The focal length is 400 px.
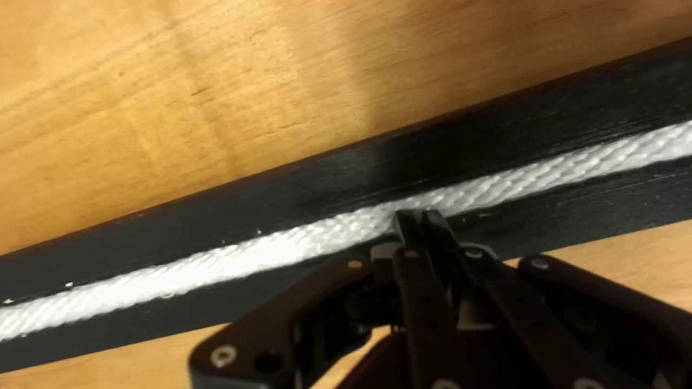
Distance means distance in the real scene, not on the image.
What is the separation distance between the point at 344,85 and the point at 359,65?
1.3 centimetres

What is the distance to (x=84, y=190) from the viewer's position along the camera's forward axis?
0.843 feet

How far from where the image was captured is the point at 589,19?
0.605 ft

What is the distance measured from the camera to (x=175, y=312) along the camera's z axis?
0.678 ft

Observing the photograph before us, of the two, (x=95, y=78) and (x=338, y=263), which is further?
(x=95, y=78)

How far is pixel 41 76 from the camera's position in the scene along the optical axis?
0.24 m

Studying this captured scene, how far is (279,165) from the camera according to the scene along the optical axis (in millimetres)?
231

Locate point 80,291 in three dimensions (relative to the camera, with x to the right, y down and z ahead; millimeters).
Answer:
(-142, 50, 211)

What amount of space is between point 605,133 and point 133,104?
0.785 ft

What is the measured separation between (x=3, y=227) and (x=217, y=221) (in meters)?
0.20

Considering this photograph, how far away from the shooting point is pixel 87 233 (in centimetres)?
20.2

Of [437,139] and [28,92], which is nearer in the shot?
[437,139]

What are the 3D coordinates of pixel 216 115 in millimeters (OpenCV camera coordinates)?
(-75, -47, 227)

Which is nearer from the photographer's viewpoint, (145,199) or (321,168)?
(321,168)

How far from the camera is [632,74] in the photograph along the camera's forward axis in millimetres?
142

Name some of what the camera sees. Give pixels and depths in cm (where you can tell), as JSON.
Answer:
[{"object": "rope", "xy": [303, 240]}, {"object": "groove", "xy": [487, 170], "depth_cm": 15.9}]

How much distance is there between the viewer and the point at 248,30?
209mm

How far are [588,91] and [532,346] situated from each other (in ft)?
0.36
